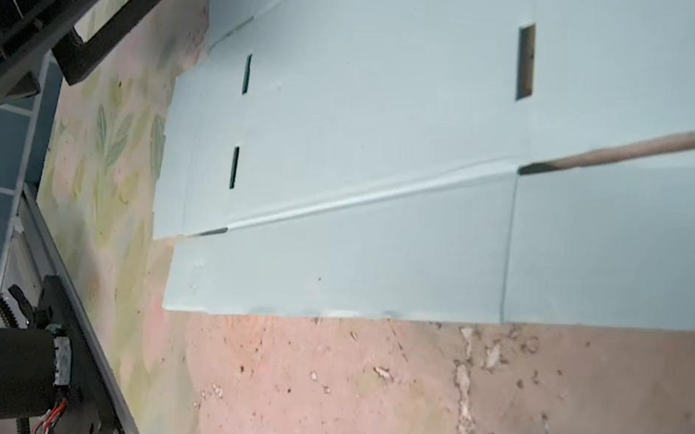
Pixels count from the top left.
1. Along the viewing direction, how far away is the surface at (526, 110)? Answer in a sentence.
The surface at (526, 110) sits about 144 mm away.
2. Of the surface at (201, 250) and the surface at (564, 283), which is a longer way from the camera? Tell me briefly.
Looks like the surface at (201, 250).
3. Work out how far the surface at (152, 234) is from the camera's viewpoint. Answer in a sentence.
The camera is 317 mm from the surface at (152, 234).
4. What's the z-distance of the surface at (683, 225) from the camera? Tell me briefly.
Around 112 mm.
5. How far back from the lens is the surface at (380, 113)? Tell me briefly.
Estimated at 185 mm.
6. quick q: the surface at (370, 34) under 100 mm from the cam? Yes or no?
No.
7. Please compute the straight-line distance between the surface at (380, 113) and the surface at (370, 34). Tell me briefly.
About 32 mm apart.
